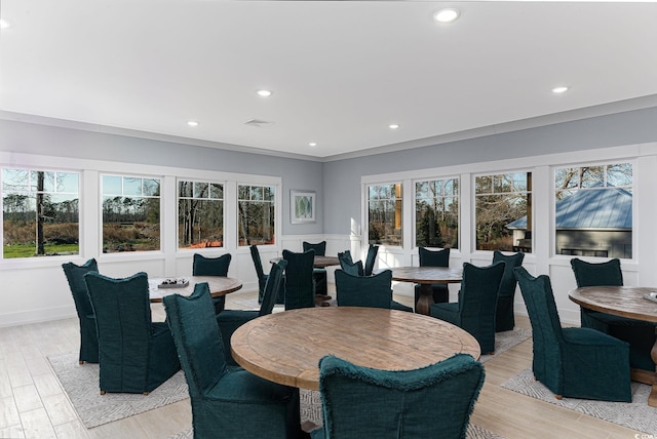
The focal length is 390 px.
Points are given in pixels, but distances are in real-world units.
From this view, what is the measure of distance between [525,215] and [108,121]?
589 cm

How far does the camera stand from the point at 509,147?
18.6 ft

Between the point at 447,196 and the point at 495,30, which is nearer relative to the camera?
the point at 495,30

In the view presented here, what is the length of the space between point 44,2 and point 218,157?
4.64 meters

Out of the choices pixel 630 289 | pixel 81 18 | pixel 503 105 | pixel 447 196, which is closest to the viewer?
pixel 81 18

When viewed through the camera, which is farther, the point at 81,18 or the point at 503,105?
the point at 503,105

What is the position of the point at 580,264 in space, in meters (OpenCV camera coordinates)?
(2.61, 0.46, 4.09)

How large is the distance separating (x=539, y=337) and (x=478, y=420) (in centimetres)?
97

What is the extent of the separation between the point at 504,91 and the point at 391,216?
11.8ft

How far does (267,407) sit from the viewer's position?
191 cm

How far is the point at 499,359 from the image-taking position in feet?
12.6

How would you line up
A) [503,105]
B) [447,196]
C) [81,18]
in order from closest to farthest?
[81,18]
[503,105]
[447,196]

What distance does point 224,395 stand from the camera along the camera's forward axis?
1.96 m

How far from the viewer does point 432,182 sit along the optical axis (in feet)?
22.1

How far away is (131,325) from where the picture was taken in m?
3.02

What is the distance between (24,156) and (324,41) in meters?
4.51

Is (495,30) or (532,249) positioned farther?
(532,249)

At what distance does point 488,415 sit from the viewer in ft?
9.05

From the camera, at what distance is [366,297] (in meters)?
3.21

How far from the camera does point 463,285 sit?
12.5 feet

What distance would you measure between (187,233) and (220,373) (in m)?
4.84

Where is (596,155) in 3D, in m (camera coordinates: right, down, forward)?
(3.31, -0.79, 4.86)

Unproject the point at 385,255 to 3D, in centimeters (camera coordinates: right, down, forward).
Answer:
(106, 68, 732)
